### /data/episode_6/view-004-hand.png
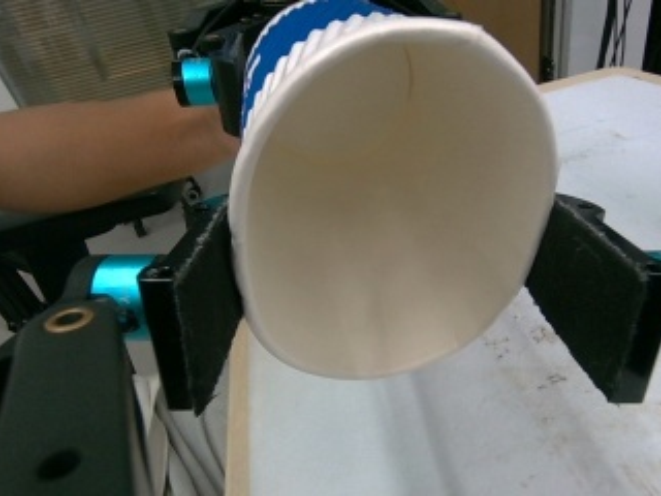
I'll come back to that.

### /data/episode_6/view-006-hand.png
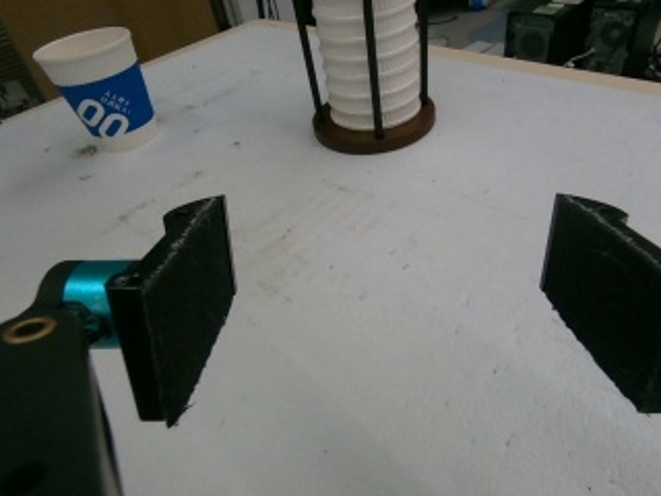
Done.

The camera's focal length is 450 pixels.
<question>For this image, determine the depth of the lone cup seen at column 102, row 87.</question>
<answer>It's 40 cm away.</answer>
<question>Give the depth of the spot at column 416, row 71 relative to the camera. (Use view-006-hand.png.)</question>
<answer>The spot at column 416, row 71 sits about 35 cm away.</answer>
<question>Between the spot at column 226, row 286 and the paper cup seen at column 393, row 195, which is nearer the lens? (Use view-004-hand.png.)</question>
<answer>The spot at column 226, row 286 is closest.</answer>
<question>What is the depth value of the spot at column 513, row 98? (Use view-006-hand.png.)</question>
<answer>Estimated at 39 cm.</answer>
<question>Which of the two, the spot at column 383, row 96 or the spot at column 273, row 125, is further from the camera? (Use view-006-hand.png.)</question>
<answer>The spot at column 273, row 125 is the more distant one.</answer>
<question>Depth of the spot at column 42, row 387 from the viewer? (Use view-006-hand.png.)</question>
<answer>The camera is 6 cm from the spot at column 42, row 387.</answer>
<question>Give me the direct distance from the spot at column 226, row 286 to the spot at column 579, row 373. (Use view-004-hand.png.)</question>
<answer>Roughly 21 cm.</answer>
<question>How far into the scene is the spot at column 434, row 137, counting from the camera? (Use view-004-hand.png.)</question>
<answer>About 13 cm.</answer>
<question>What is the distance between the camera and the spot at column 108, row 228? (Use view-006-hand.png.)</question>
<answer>34 cm or so.</answer>
